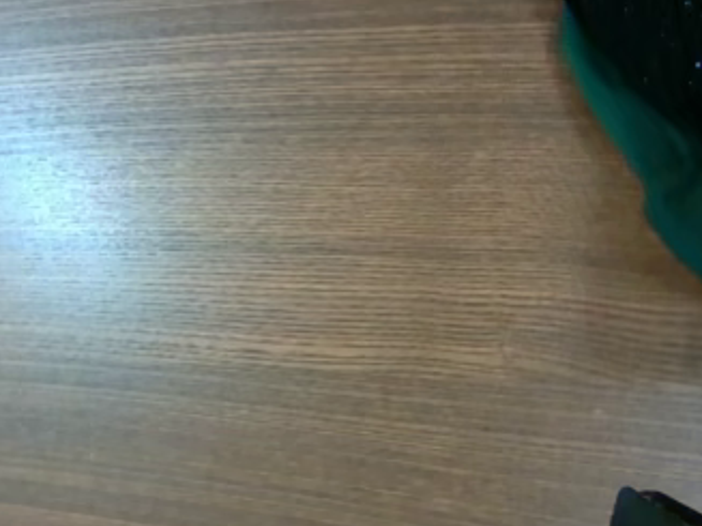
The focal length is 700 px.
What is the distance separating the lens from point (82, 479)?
0.334 meters

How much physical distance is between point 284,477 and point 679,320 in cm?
17.9

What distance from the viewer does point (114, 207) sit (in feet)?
1.074

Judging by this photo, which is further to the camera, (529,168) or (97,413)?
(97,413)

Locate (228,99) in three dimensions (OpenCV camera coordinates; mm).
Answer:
(-57, -75, 317)

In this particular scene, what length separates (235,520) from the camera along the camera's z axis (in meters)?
0.321

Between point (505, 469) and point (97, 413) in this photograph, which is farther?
point (97, 413)

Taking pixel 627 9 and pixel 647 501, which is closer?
pixel 647 501

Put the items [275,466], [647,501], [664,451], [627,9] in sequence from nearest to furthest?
1. [647,501]
2. [627,9]
3. [664,451]
4. [275,466]

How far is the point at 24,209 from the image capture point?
13.23 inches

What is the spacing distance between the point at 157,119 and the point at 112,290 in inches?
3.36

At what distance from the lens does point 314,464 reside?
31.4 cm

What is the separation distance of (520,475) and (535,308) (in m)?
0.071

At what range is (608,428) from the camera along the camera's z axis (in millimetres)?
293

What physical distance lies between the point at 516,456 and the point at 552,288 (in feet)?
0.236

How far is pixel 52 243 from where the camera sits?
0.334 m

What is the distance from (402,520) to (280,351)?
92mm

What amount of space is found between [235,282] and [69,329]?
0.296 feet

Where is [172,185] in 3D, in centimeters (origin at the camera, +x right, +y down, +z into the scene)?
(-8.4, -3.6, 32.2)

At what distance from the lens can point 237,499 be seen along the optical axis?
0.321m

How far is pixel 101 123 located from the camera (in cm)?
32.8

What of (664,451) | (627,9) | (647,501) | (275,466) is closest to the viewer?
(647,501)

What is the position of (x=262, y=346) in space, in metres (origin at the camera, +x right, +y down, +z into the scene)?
(-0.041, 0.038, 0.317)
